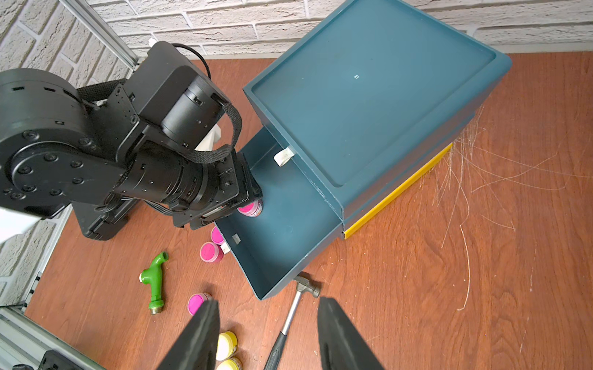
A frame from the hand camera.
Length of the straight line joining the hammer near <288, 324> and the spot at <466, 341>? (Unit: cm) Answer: 24.4cm
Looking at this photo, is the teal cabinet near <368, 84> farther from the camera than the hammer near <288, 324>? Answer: nope
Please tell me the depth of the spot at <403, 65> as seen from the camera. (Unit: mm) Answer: 261mm
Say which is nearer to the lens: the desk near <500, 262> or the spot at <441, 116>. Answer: the spot at <441, 116>
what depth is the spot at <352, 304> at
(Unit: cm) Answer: 40.2cm
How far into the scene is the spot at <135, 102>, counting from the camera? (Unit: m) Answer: 0.164m
